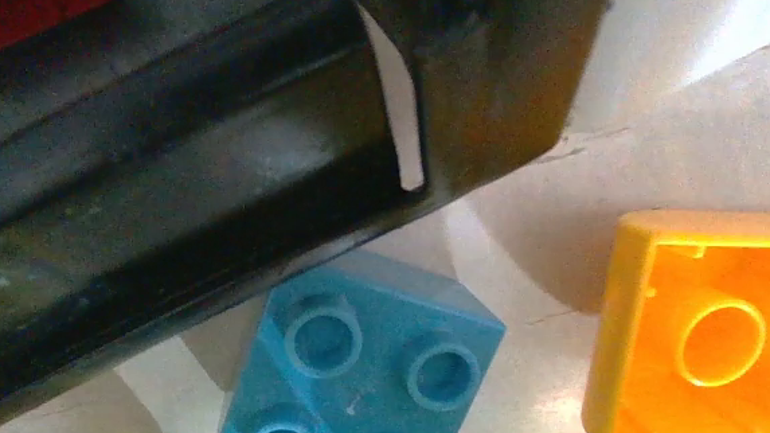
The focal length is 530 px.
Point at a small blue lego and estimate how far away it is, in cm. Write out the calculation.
Pixel: (372, 350)
Edges: (251, 343), (462, 419)
Span in pixels = √((462 - 251)² + (419 - 343)²) = 224 px
Physical span ≈ 3.1 cm
Distance = focal length · physical span / span in pixels = 530 · 3.1 / 224 = 7.3 cm
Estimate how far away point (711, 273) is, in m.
0.071
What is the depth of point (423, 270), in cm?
8.5
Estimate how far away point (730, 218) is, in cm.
8.1
